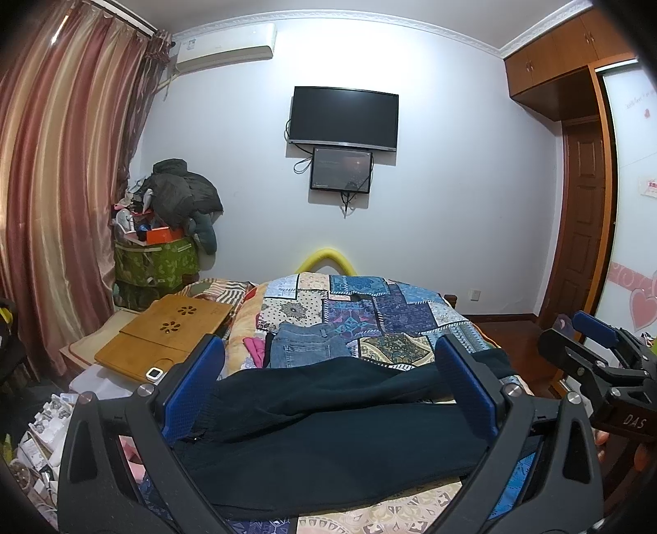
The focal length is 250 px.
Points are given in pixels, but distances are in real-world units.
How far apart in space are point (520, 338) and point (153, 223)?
3.019 metres

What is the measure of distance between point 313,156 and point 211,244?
96.0 centimetres

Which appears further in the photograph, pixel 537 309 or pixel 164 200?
pixel 537 309

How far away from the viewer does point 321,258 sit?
1805 millimetres

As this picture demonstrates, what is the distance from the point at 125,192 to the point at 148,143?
0.504 meters

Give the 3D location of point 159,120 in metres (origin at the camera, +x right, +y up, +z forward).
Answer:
(-1.428, 1.218, 1.509)

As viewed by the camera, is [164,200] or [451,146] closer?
[164,200]

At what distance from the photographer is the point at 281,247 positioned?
1.812 m

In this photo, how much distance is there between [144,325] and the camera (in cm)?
70.0

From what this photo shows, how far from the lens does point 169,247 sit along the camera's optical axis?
1.379 m

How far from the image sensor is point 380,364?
0.607 meters

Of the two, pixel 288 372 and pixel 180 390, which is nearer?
pixel 180 390

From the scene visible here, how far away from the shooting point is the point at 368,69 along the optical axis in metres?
1.425

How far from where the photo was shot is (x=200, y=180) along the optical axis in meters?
1.600

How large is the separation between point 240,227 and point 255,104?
3.082 ft

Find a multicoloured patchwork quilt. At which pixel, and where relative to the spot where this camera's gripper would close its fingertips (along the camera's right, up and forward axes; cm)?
(393,311), offset (24.4, -14.2, 79.4)

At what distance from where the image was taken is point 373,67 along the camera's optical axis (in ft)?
4.659

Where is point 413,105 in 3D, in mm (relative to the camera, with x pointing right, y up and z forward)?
(610, 1164, 1502)
